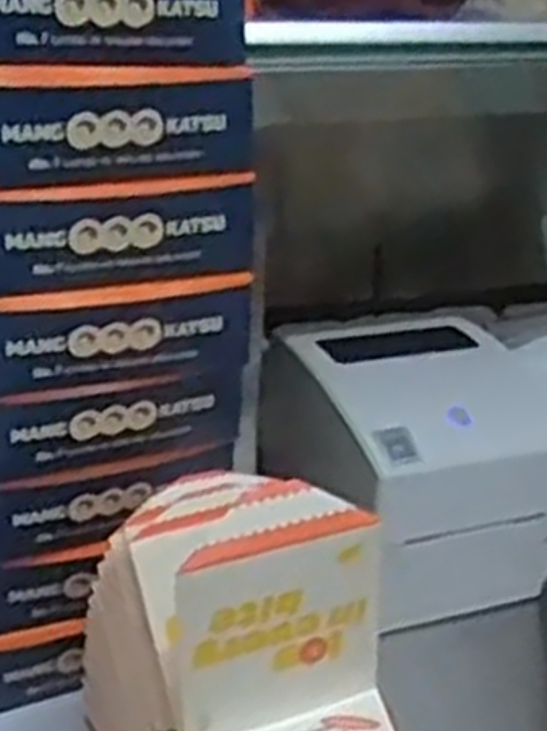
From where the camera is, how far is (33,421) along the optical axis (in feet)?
2.529

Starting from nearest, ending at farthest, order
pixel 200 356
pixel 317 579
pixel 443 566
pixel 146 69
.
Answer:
pixel 317 579 → pixel 146 69 → pixel 200 356 → pixel 443 566

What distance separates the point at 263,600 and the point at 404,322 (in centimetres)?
48.6

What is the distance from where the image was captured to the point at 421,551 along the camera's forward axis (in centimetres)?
89.4

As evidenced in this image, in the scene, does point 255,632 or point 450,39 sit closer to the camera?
point 255,632

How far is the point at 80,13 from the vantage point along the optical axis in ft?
2.274

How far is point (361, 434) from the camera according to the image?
0.880 meters

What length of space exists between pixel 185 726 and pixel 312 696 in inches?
2.63

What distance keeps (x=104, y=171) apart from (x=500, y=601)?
1.505 ft

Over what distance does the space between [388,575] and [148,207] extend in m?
0.327

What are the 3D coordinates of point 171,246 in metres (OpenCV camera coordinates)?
(-0.061, -0.072, 0.755)

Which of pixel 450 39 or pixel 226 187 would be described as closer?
pixel 226 187

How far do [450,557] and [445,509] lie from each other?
41mm

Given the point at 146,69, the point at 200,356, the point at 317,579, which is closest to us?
the point at 317,579

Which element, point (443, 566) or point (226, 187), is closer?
point (226, 187)

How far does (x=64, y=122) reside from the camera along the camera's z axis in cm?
70.8

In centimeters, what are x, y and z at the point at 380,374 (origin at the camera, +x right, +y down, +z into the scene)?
(7.9, 0.6, 90.7)

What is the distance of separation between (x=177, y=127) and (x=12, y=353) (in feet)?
0.535

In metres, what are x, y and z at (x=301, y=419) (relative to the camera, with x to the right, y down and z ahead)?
(0.021, 0.041, 0.938)

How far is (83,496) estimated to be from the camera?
0.822 meters

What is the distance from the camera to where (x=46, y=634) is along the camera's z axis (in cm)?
85.0

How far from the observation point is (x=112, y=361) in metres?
0.768

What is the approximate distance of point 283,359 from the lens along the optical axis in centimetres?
97.7
